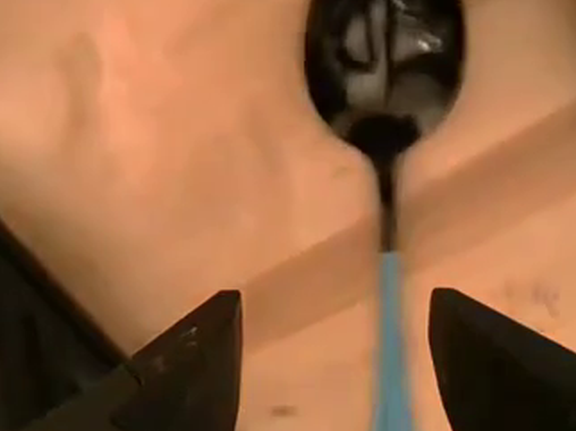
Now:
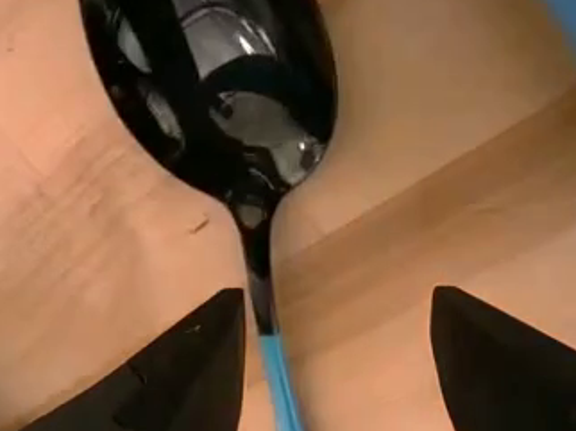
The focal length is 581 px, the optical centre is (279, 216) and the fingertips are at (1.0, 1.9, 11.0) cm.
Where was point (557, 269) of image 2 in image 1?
out of view
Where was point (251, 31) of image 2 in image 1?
[430, 37]
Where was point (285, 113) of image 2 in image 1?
[438, 91]
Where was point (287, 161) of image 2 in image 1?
[427, 124]
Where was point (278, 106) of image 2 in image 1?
[435, 86]
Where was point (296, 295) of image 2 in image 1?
[407, 224]
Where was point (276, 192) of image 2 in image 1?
[409, 143]
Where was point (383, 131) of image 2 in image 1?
[485, 101]
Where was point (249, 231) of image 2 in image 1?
[384, 172]
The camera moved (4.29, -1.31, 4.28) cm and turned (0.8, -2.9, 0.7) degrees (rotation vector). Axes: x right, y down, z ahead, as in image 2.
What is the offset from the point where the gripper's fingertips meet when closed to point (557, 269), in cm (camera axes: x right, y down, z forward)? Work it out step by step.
Match in image 1: out of view, so can't triangulate
Depth ≈ 12.0 cm
Right of the camera = (x - centre x) * depth / focal length = (557 - 279) * 12.0 / 581 = 5.7 cm
Down from the camera = (y - centre y) * depth / focal length = (269 - 216) * 12.0 / 581 = 1.1 cm
Offset = (right, down, depth) - fingertips = (5.7, 1.1, 12.0) - (1.0, 1.9, 11.0) = (4.7, -0.8, 1.0) cm
If I closed now, would that point be between the fingertips? maybe
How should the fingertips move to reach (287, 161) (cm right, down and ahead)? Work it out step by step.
Match in image 1: (427, 124)
Lens distortion: small
Corrected for the turn = (427, 124) rotated by (-0.8, 2.9, -0.7) degrees = (457, 129)
Disparity in x = 457 - 287 = 170 px
Pixels from centre = 457 - 279 = 178 px
Depth = (focal length * move right - pixels from centre * move ahead) / disparity = (581 * 4.29 - 178 * 4.28) / 170 = (2492.49 - 761.84) / 170 = 1730.65 / 170 = 10.2 cm
Right of the camera = (x - centre x) * depth / focal length = (287 - 279) * 10.2 / 581 = 0.1 cm
Down from the camera = (y - centre y) * depth / focal length = (161 - 216) * 10.2 / 581 = -1.0 cm
Offset = (right, down, depth) - fingertips = (0.1, -1.0, 10.2) - (1.0, 1.9, 11.0) = (-0.9, -2.9, -0.8) cm
If I closed now, would that point be between the fingertips? no
